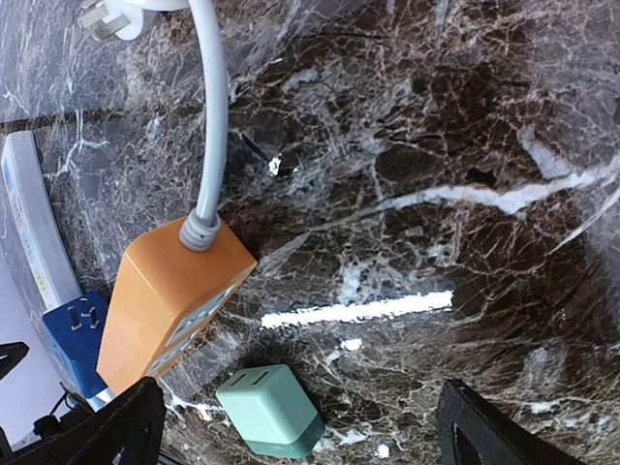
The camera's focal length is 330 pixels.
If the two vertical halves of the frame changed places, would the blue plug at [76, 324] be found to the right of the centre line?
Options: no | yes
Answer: yes
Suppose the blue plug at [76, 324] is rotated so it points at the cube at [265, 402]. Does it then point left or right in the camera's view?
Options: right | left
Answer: right
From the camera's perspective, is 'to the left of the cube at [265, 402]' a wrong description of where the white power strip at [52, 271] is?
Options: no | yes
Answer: no
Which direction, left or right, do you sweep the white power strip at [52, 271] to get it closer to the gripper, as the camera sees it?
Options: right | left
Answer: right
